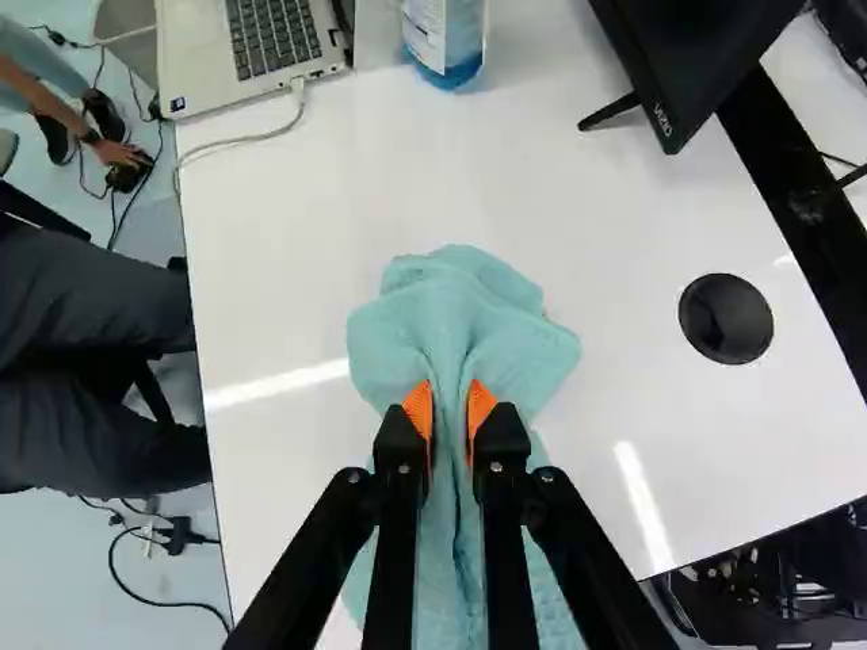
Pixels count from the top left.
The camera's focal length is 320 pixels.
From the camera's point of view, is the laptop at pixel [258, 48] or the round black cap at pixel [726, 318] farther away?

The laptop, by depth.

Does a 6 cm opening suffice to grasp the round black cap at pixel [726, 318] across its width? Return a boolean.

false

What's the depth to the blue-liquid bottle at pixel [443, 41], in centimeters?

It's about 31.2 cm away.

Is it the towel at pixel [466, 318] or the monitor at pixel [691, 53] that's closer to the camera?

The towel is nearer the lens.

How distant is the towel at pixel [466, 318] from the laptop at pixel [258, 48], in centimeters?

44.6 cm

